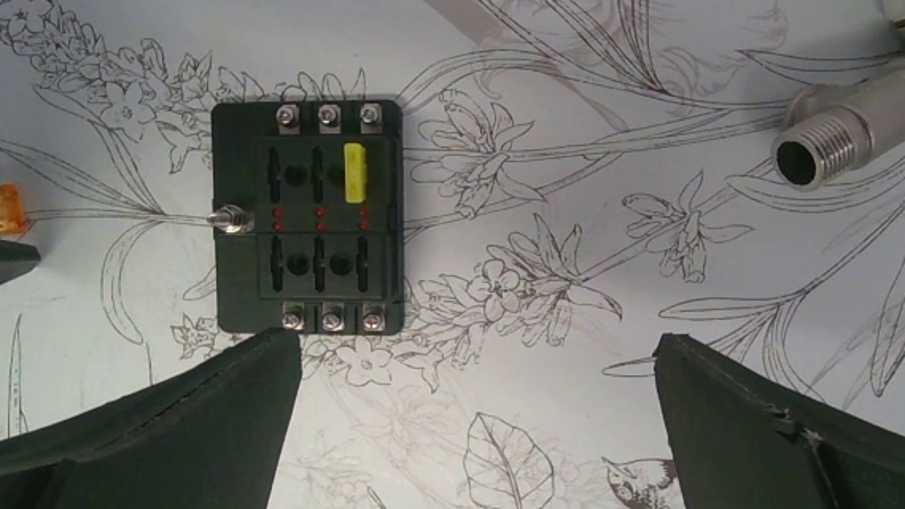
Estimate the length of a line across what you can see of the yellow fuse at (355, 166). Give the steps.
True size ≈ 1.9 cm
Edge pixels: (355, 143), (355, 202)
Size in pixels = 202 − 143 = 59 px
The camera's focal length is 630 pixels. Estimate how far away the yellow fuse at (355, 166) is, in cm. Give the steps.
Depth = focal length × true size ÷ size in pixels = 630 × 1.9 ÷ 59 = 20.3 cm
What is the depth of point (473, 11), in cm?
22.3
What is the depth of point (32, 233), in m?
0.243
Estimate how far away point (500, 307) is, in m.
0.232
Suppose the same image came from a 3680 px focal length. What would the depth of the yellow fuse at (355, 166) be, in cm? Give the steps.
Depth = focal length × true size ÷ size in pixels = 3680 × 1.9 ÷ 59 = 118.5 cm
